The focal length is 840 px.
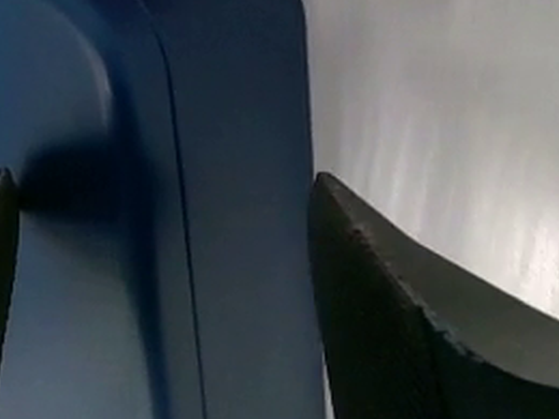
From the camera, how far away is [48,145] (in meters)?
0.145

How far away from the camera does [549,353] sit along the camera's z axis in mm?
79

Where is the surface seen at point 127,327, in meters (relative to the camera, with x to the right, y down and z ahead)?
(-0.027, 0.021, 0.150)

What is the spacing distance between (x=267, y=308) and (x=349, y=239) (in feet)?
0.205

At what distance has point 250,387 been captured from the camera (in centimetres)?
17.8

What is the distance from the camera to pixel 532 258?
176 millimetres

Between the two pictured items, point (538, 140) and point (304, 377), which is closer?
point (538, 140)

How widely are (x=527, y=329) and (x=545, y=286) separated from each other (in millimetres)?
94

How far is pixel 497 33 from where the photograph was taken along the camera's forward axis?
0.162m

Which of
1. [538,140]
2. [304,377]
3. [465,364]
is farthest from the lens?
[304,377]

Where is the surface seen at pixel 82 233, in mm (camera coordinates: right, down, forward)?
(-35, 4, 147)

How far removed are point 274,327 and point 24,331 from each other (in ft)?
0.170

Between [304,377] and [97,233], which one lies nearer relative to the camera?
[97,233]

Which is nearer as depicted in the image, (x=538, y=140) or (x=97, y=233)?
(x=97, y=233)

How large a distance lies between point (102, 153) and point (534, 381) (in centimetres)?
9.0

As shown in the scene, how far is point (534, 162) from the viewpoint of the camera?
6.62 inches

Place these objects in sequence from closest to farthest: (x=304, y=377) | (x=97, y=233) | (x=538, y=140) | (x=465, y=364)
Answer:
(x=465, y=364) < (x=97, y=233) < (x=538, y=140) < (x=304, y=377)

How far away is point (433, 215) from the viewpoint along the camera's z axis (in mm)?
182

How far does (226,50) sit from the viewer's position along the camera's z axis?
0.508 feet

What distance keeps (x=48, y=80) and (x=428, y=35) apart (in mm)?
76

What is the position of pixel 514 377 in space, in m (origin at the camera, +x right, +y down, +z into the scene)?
(0.017, 0.012, 0.068)

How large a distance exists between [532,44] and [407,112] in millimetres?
29

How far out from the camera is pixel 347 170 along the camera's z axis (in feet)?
0.615
